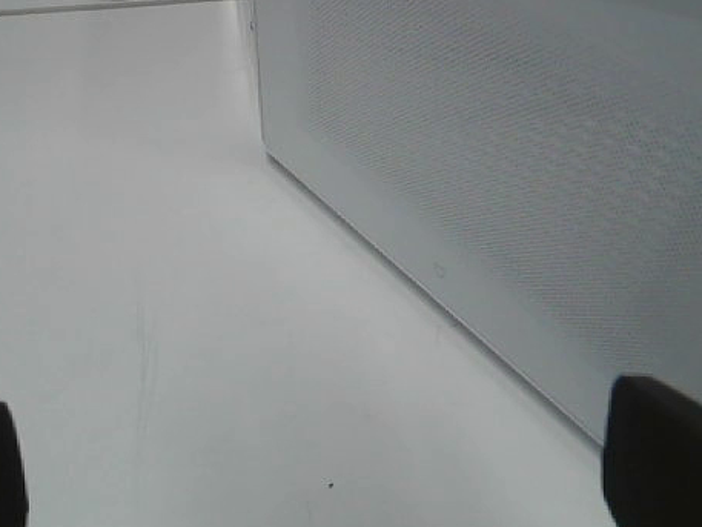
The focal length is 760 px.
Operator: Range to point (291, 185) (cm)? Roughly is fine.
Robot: 53 centimeters
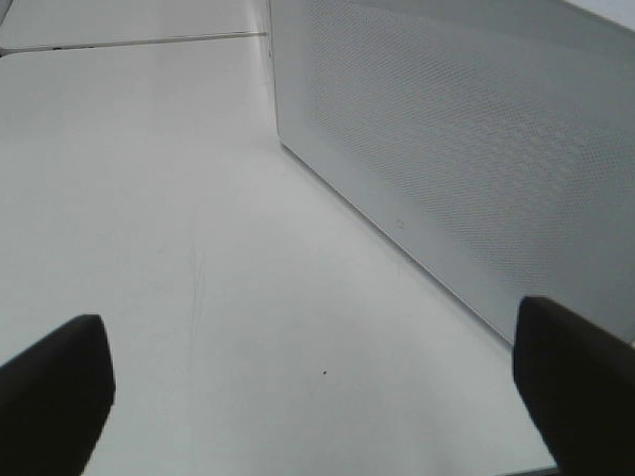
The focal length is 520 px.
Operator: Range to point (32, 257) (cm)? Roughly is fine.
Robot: 46 centimeters
